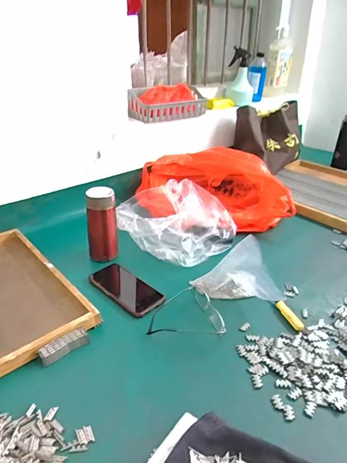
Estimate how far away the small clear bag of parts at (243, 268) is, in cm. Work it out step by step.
Edge pixels: (190, 283), (276, 284)
Actual size ≈ 16.2 cm
Size in the image = √((276 - 190)² + (284 - 283)²) = 86 px
Focal length ≈ 340 px
Depth = focal length × actual size / size in the image = 340 × 16.2 / 86 = 64.0 cm
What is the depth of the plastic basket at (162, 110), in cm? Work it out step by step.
Edge pixels: (127, 106), (206, 104)
Actual size ≈ 25.2 cm
Size in the image = √((206 - 127)² + (106 - 104)²) = 79 px
Depth = focal length × actual size / size in the image = 340 × 25.2 / 79 = 108.5 cm
